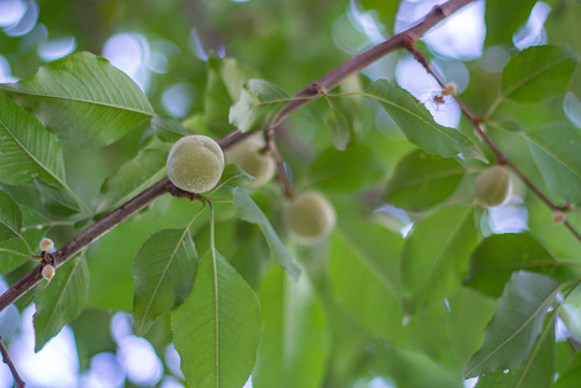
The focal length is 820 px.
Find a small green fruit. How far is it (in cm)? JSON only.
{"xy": [195, 163], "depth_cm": 36.0}
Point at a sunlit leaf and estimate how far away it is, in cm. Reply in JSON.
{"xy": [422, 123], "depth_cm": 37.1}
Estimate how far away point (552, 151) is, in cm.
43.1
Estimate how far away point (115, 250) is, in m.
0.521
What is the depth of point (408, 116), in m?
0.376
